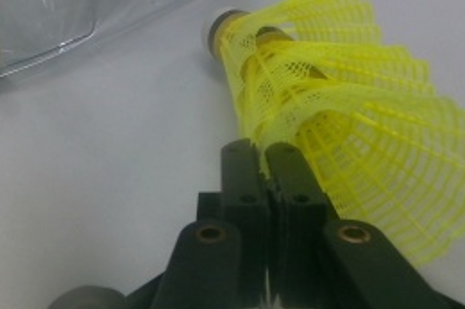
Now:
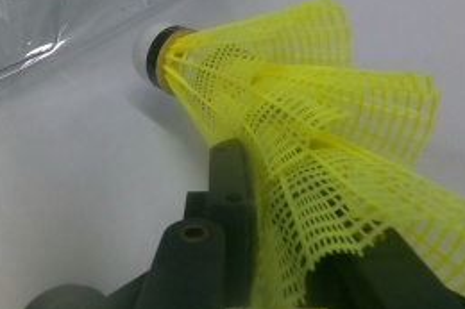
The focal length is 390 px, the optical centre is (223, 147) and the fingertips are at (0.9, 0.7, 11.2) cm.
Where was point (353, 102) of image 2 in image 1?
[364, 73]
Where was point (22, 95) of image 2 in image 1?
[63, 75]
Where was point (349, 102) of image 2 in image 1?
[361, 73]
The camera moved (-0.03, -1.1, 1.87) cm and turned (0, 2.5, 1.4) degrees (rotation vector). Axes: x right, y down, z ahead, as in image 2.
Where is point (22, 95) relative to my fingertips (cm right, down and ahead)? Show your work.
Match in image 1: (63, 75)
Lens distortion: small
With the camera's turn undone = (63, 75) rotated by (0, -2.5, -1.4) degrees = (41, 78)
Shift in x = 41 - 22 = 19 px
Pixels from centre = 41 - 223 = -182 px
Depth = (focal length × move right - pixels from centre × move ahead) / shift = (390 × (-0.03) - (-182) × 1.87) / 19 = (-11.7 - (-340.34)) / 19 = 328.64 / 19 = 17.3 cm
Right of the camera = (x - centre x) × depth / focal length = (22 - 223) × 17.3 / 390 = -8.9 cm
Down from the camera = (y - centre y) × depth / focal length = (95 - 147) × 17.3 / 390 = -2.3 cm
From the fingertips = (right, down, depth) - fingertips = (-8.9, -2.3, 17.3) - (0.9, 0.7, 11.2) = (-9.8, -3.0, 6.1) cm
Would closing now pinch that exact spot? no
